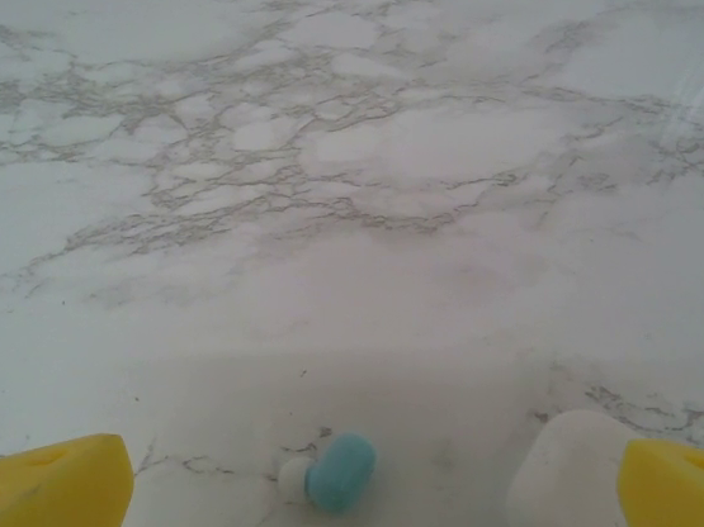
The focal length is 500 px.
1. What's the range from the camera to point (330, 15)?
310 mm
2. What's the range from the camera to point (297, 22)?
307 mm
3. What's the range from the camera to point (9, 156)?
246 mm
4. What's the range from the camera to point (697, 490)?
69 mm
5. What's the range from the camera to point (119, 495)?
91 mm
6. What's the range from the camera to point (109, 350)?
176 mm
